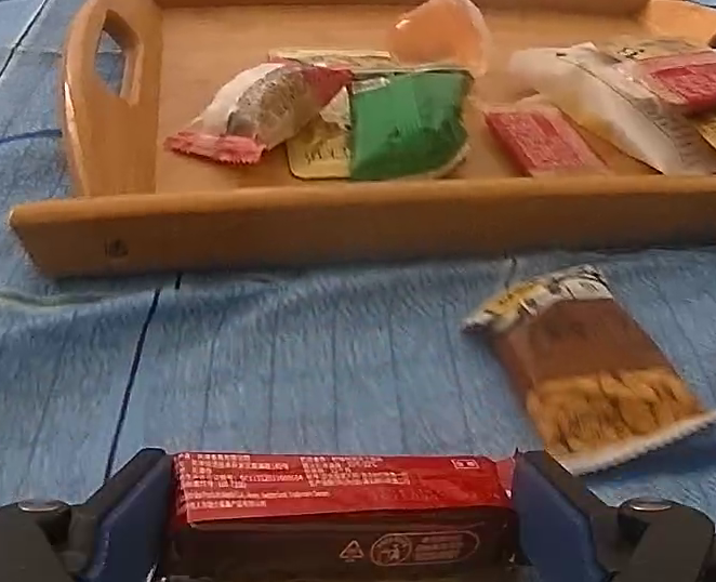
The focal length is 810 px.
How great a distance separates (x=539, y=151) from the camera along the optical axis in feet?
0.985

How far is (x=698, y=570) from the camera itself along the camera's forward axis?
0.082 metres

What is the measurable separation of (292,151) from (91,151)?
0.077 meters

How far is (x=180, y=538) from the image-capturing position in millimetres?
126

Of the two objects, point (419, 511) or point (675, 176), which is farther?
point (675, 176)

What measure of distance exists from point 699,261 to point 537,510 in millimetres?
177

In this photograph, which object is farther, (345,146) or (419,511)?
(345,146)

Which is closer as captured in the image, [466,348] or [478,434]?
[478,434]

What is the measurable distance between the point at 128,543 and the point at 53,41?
350 mm

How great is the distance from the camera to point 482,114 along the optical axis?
13.19 inches

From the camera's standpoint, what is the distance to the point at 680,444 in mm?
198

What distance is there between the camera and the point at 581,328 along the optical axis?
0.217 m

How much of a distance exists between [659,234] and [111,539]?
0.229 meters

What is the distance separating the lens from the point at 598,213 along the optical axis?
0.863 feet

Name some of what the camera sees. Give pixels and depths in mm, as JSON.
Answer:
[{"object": "red-wrapped cracker pack", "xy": [342, 513], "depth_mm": 130}]

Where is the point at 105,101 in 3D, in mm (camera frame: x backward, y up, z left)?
(-280, 69, 92)

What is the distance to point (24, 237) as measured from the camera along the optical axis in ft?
0.741

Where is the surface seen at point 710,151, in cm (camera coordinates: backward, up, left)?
(-29.4, 5.4, -13.9)
